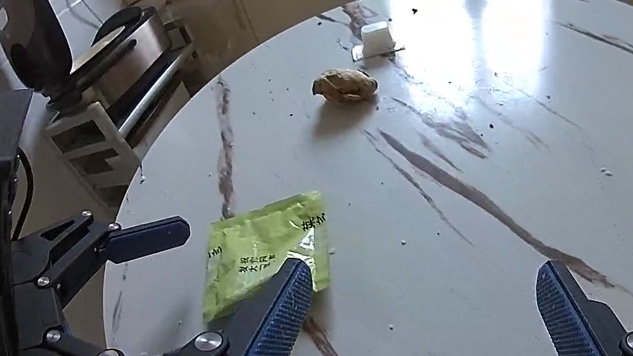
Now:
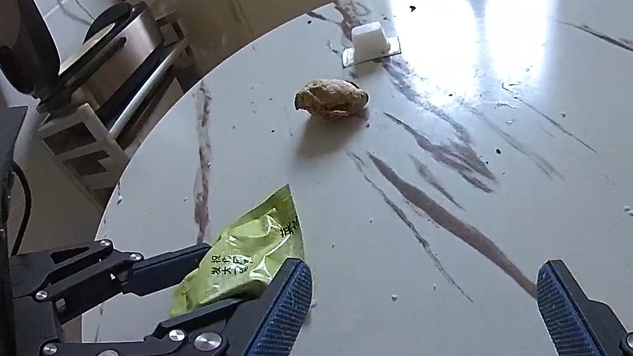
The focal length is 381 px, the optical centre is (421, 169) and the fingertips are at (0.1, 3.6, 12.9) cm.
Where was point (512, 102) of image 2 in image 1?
[504, 87]
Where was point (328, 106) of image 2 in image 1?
[343, 90]
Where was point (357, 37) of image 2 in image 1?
[365, 35]
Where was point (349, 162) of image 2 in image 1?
[362, 137]
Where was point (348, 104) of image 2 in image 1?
[360, 90]
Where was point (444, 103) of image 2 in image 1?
[445, 89]
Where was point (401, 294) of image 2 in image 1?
[410, 240]
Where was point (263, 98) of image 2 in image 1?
[280, 88]
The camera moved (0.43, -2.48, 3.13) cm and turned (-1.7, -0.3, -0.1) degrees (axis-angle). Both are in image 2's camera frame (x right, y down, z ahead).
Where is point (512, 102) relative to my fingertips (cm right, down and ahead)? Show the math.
Match in image 1: (504, 87)
Lens distortion: small
With the camera's turn undone = (504, 87) rotated by (1.7, 0.3, 0.1) degrees = (507, 75)
Shift in y = 75 - 102 = -27 px
Pixels from centre = 75 - 169 = -94 px
Depth = (focal length · move down - pixels from centre · move ahead) / shift = (381 · (-2.48) - (-94) · 3.13) / (-27) = (-944.88 - (-294.22)) / (-27) = -650.66 / (-27) = 24.1 cm
Right of the camera ≈ 5.9 cm
Down from the camera ≈ -4.4 cm
Offset = (right, down, depth) - fingertips = (5.9, -4.4, 24.1) - (0.1, 3.6, 12.9) = (5.8, -8.0, 11.2) cm
Between the fingers? no
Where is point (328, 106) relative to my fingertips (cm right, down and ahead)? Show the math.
Match in image 1: (343, 90)
Lens distortion: small
With the camera's turn undone = (343, 90) rotated by (1.7, 0.3, 0.1) degrees = (345, 78)
Shift in y = 78 - 106 = -28 px
Pixels from centre = 78 - 169 = -91 px
Depth = (focal length · move down - pixels from centre · move ahead) / shift = (381 · (-2.48) - (-91) · 3.13) / (-28) = (-944.88 - (-284.83)) / (-28) = -660.05 / (-28) = 23.6 cm
Right of the camera ≈ -6.0 cm
Down from the camera ≈ -4.0 cm
Offset = (right, down, depth) - fingertips = (-6.0, -4.0, 23.6) - (0.1, 3.6, 12.9) = (-6.1, -7.6, 10.7) cm
Between the fingers? no
